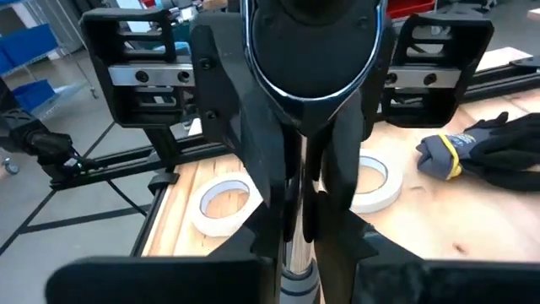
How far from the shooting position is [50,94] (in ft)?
10.813

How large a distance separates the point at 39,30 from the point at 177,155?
3.688 m

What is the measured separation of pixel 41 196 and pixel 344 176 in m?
2.918

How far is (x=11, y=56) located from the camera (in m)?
2.780

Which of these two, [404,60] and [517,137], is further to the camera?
[517,137]

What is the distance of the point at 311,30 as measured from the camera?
0.244 ft

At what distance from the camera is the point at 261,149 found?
78 millimetres

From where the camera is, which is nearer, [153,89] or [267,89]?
[267,89]

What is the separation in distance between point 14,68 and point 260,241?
394.2 cm

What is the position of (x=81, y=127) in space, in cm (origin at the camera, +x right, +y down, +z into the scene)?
(-219.9, -30.6, 313.0)

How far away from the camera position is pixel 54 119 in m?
3.568

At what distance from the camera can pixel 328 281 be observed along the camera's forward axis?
0.079 metres

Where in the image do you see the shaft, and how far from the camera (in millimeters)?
(296, 258), 100 millimeters

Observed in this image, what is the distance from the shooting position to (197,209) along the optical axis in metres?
0.409

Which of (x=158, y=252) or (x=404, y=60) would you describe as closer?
(x=404, y=60)

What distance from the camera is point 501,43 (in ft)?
7.958

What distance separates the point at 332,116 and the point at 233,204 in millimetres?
361

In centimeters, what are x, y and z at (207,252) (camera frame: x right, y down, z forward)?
(-8.6, 13.3, 36.6)
